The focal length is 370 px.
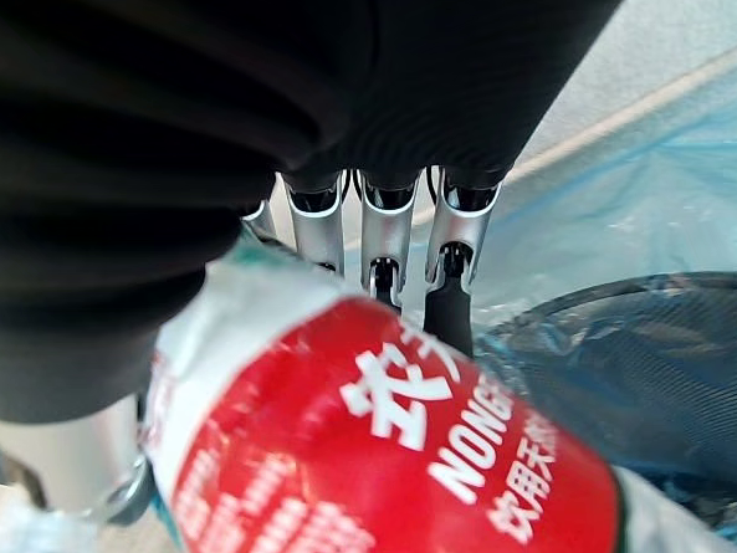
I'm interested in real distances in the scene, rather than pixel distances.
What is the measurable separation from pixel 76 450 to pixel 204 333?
0.108ft

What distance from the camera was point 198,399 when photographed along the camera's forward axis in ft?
0.234

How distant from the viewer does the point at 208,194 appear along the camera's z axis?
52mm

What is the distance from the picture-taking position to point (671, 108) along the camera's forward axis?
0.187m

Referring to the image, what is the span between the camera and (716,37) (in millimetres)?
166

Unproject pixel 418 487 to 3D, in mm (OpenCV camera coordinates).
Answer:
(9, 37, 64)

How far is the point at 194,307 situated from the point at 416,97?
58 mm

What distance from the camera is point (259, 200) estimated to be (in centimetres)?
6.1

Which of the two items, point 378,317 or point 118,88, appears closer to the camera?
point 118,88

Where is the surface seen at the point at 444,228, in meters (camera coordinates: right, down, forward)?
(0.026, -0.016, 0.130)

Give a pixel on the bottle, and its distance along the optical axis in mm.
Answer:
[390, 482], 64 mm

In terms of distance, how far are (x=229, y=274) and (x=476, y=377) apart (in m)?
0.060

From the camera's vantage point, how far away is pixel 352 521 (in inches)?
2.36

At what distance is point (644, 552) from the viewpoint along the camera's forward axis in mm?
66

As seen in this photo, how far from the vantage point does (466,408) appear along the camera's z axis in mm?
76

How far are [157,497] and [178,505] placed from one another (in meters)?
0.019

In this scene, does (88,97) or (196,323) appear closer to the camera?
(88,97)
